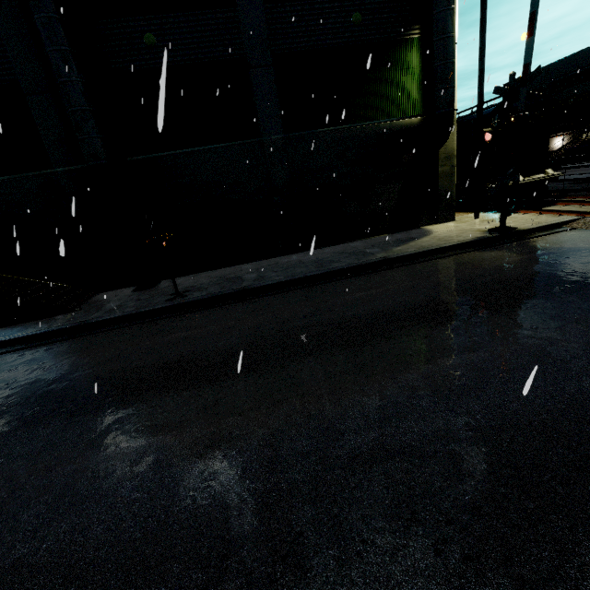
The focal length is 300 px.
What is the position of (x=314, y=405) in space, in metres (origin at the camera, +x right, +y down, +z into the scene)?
(0.29, 1.62, 4.33)

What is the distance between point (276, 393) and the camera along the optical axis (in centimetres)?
474

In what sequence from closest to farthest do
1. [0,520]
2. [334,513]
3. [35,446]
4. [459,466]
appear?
[334,513] → [459,466] → [0,520] → [35,446]

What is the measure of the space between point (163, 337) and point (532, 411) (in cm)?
749

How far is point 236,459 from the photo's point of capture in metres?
3.65

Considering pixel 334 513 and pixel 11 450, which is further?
pixel 11 450

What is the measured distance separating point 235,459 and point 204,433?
2.45ft

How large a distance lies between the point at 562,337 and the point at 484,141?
9341 millimetres

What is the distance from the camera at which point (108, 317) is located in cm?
912

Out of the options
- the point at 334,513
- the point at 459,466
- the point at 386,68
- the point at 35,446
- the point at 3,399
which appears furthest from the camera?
the point at 386,68

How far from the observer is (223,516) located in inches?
118

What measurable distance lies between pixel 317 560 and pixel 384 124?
49.2ft

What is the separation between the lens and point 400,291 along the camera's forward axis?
26.0 ft

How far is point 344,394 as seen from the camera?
14.6 ft

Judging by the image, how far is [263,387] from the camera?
494 cm

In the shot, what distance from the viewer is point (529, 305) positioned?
6059mm

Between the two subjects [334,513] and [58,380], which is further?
[58,380]

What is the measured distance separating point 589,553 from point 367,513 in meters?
1.67

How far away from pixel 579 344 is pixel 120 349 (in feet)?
30.4

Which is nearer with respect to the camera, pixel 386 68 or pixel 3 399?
pixel 3 399

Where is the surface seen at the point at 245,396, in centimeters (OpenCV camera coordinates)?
(-80, 165, 478)

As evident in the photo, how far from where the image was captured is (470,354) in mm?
4855

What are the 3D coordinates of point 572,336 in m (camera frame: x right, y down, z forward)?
(4.57, 0.68, 4.87)
